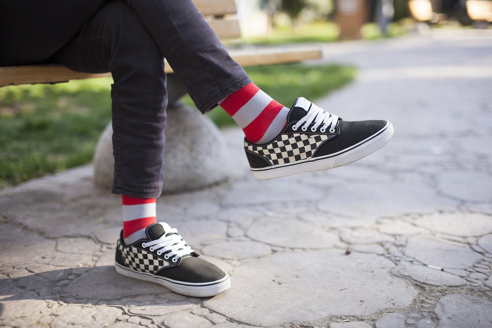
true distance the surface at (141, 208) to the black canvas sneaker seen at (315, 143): 13.9 in
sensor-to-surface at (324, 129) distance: 46.2 in
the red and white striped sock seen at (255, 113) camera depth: 46.2 in
